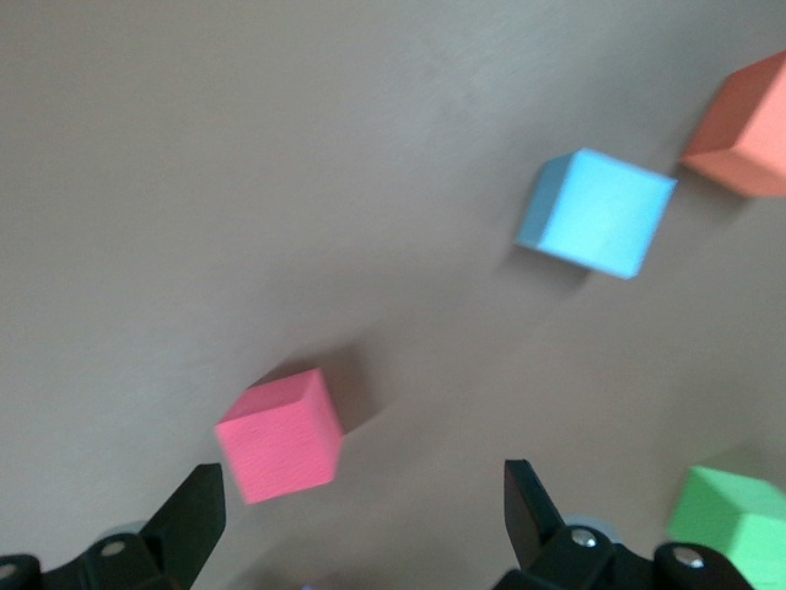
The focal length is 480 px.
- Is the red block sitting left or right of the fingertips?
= left
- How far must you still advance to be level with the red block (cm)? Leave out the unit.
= 13.6
